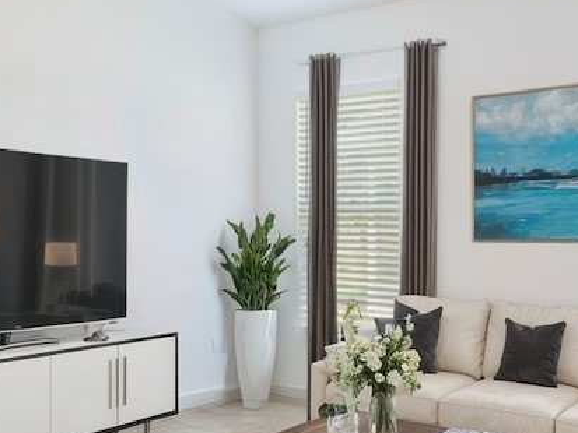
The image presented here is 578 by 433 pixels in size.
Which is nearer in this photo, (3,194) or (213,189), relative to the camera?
(3,194)

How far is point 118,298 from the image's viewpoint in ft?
15.4

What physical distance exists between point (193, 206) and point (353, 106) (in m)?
1.49

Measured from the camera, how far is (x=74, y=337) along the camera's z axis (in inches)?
181

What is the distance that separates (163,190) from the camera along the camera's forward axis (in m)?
5.33

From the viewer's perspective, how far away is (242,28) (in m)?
6.17

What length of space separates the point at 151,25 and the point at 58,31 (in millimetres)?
856

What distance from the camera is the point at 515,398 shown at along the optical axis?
391 centimetres

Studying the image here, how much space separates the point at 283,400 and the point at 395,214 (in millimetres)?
1798

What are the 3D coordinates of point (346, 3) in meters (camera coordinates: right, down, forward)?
(0.44, -1.65, 5.65)

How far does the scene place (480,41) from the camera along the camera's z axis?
5162mm

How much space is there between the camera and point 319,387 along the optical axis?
4.60m

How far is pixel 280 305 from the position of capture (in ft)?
19.9

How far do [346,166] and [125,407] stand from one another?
256cm

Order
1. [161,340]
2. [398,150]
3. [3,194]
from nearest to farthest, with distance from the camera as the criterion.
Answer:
[3,194]
[161,340]
[398,150]

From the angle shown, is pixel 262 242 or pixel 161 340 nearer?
pixel 161 340

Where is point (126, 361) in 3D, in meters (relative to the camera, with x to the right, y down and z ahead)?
(-1.00, 0.89, 4.41)

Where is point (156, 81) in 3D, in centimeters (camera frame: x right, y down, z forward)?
(-97, -98, 529)

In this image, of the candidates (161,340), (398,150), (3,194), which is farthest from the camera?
(398,150)

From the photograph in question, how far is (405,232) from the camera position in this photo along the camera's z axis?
17.6 feet

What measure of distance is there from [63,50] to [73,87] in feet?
0.76

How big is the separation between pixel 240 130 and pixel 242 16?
3.15 feet
